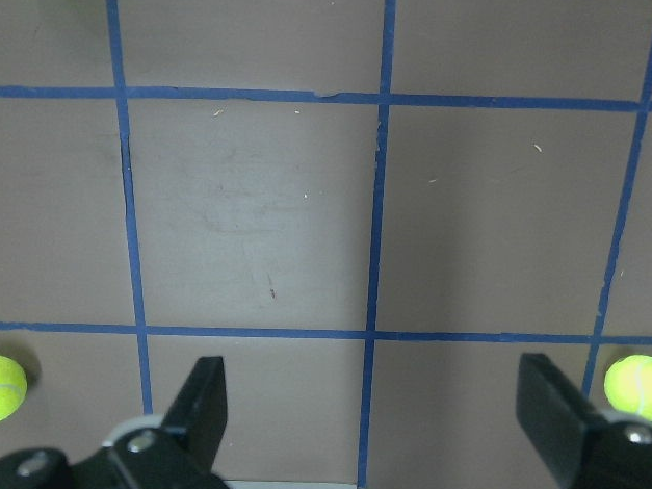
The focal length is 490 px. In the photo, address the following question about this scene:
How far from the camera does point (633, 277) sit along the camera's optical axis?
0.490 m

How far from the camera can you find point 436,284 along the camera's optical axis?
0.495 m

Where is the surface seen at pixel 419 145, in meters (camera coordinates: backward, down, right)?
(-0.455, -0.093, 0.088)

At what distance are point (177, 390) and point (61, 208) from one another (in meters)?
0.224

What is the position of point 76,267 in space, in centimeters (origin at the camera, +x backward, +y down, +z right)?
(-49.5, 2.4, -25.1)

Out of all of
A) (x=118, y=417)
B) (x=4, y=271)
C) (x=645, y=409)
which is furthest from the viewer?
(x=118, y=417)

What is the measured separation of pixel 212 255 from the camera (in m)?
0.489

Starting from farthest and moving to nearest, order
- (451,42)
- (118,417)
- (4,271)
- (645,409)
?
(118,417), (4,271), (645,409), (451,42)

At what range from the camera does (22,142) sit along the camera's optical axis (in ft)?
1.505

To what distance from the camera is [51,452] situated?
98 millimetres

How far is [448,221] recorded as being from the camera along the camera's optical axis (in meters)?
0.475

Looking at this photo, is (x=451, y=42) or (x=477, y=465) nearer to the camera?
(x=451, y=42)

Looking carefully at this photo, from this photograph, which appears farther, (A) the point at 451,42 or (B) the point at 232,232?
(B) the point at 232,232

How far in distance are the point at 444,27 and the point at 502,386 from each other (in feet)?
1.221

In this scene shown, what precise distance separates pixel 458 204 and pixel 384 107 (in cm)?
11.7

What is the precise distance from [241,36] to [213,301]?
256 mm

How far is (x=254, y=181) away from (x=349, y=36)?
15.7 centimetres

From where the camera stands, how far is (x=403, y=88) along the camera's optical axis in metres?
0.440

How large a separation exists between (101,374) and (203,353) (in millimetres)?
115

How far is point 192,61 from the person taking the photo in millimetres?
437

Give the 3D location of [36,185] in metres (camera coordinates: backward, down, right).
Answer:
(-0.471, -0.056, -0.277)

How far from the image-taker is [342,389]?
0.531m
